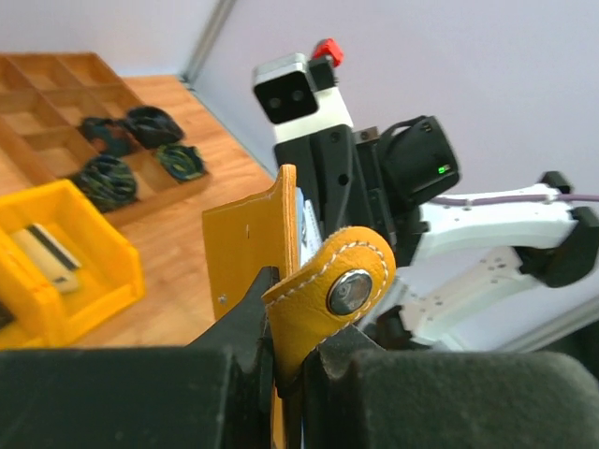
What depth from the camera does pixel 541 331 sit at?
85.2cm

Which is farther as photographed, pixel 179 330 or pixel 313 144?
pixel 179 330

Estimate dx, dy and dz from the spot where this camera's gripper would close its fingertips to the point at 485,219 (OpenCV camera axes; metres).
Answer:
(0.200, -0.025, 0.281)

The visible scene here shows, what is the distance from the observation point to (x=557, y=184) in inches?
18.49

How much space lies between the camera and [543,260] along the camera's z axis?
1.590 feet

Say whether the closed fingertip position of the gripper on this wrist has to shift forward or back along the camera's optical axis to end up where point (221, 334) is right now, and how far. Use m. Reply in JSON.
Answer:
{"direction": "back", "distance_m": 0.062}

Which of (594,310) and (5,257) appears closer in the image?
(5,257)

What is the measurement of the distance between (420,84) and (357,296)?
836 millimetres

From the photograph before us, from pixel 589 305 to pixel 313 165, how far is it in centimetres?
78.3

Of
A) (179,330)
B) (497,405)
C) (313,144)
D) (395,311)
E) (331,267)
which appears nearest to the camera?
(497,405)

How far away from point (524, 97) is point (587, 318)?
0.453m

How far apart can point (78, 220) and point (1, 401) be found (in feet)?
1.878

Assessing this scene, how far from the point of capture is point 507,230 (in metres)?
0.441

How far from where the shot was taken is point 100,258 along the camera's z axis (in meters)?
0.539

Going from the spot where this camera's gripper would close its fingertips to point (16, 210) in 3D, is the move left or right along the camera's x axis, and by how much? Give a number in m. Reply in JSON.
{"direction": "left", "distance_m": 0.342}

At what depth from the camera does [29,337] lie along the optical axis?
1.461 feet

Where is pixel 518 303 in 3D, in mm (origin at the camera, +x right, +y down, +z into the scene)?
(469, 170, 864)

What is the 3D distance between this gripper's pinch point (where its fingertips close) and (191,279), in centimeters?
52.2

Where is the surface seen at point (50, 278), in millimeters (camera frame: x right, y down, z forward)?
(-309, 67, 491)

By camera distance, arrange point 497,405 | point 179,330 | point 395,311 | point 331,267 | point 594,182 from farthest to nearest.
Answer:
point 594,182, point 395,311, point 179,330, point 331,267, point 497,405

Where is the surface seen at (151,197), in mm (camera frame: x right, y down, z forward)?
(-235, -42, 636)

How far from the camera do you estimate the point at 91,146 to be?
626mm

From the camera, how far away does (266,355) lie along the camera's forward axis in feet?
0.242

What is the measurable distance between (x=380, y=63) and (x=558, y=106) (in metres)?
0.341

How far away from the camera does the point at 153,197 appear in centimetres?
64.0

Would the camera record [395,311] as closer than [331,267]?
No

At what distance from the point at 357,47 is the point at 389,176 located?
0.596 meters
